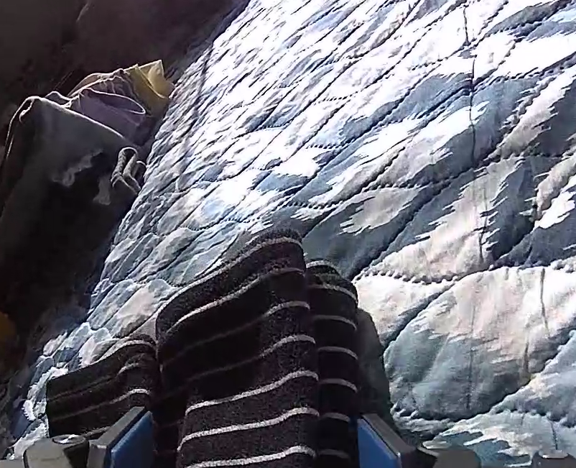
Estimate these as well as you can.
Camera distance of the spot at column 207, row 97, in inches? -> 24.0 in.
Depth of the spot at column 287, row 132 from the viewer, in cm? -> 34.2 cm.
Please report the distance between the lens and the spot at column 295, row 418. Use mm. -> 126 mm.
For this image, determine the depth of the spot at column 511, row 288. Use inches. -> 5.7 in.
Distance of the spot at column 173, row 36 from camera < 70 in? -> Yes.
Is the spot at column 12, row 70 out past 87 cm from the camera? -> Yes.
